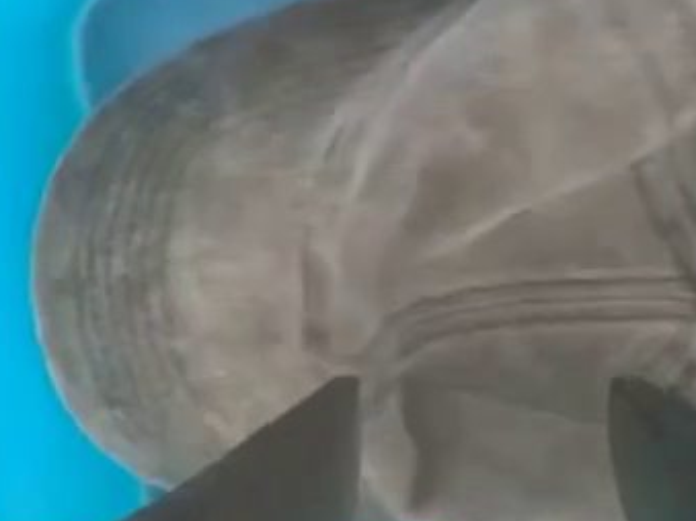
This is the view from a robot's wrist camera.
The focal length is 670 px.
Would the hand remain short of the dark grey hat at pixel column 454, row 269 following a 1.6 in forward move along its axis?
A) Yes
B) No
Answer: B)
